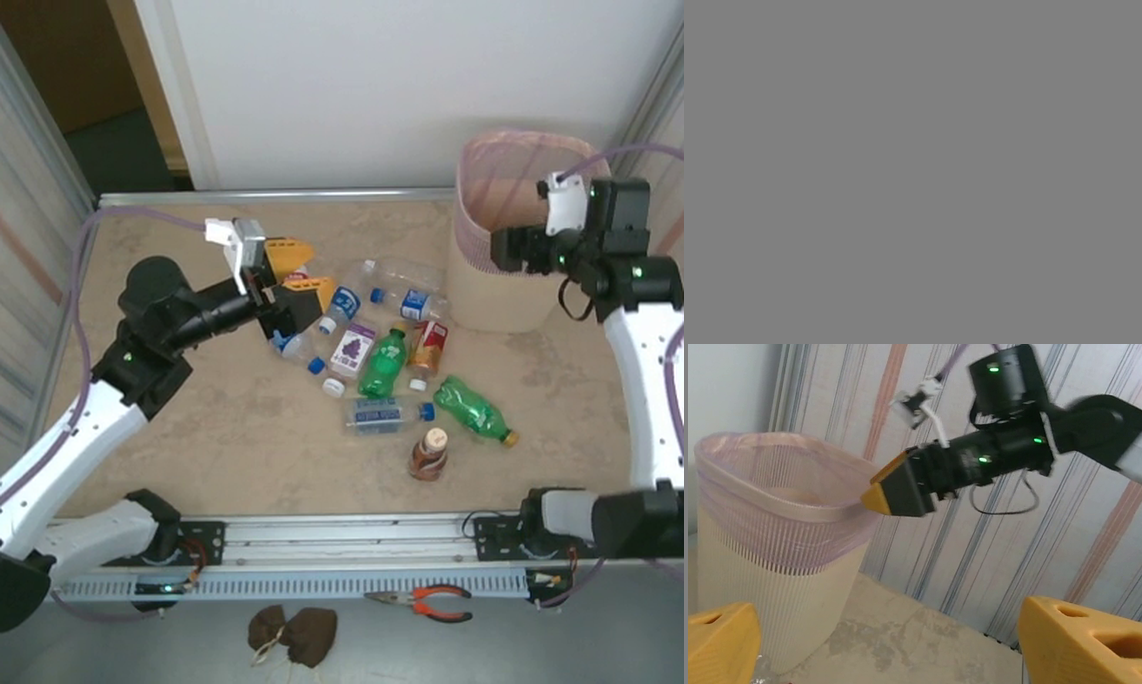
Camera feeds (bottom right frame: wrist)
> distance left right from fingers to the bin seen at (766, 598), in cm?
left by 15.4
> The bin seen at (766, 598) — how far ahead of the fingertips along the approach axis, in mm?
260
